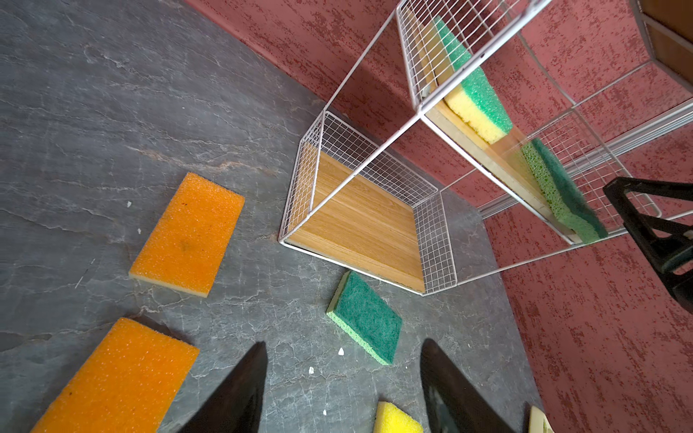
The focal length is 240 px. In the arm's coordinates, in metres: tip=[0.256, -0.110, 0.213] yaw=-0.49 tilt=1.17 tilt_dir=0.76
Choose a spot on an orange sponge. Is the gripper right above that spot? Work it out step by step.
Orange sponge: at (181, 254)
Going straight down, the gripper lands at: (208, 377)
Gap right in the picture ~ -0.056 m
Gap up in the picture ~ 0.095 m
Picture right, in the arm's axes = (cos(yaw), sin(yaw)) = (cos(-0.49), sin(-0.49)) = (0.882, -0.471)
Picture up, in the arm's axes = (-sin(yaw), cos(yaw)) = (0.471, 0.882)
Move = gap right * picture right + gap up * picture up = -0.056 * (0.882, -0.471) + 0.095 * (0.471, 0.882) = (-0.005, 0.110) m
Goal = tip + move = (0.256, -0.110) + (-0.005, 0.110) = (0.251, 0.000) m
Length of the move = sqrt((-0.005)**2 + 0.110**2) = 0.110 m
Lined up (within 0.02 m)? 0.110 >= 0.02, so no
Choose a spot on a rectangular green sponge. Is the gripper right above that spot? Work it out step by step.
Rectangular green sponge: at (357, 310)
Going straight down, the gripper lands at: (208, 377)
Gap right in the picture ~ 0.168 m
Gap up in the picture ~ 0.077 m
Picture right, in the arm's axes = (cos(yaw), sin(yaw)) = (cos(-0.49), sin(-0.49)) = (0.882, -0.471)
Picture up, in the arm's axes = (-sin(yaw), cos(yaw)) = (0.471, 0.882)
Move = gap right * picture right + gap up * picture up = 0.168 * (0.882, -0.471) + 0.077 * (0.471, 0.882) = (0.184, -0.011) m
Goal = tip + move = (0.256, -0.110) + (0.184, -0.011) = (0.440, -0.121) m
Length of the move = sqrt(0.184**2 + (-0.011)**2) = 0.184 m
Lined up (within 0.02 m)? 0.184 >= 0.02, so no
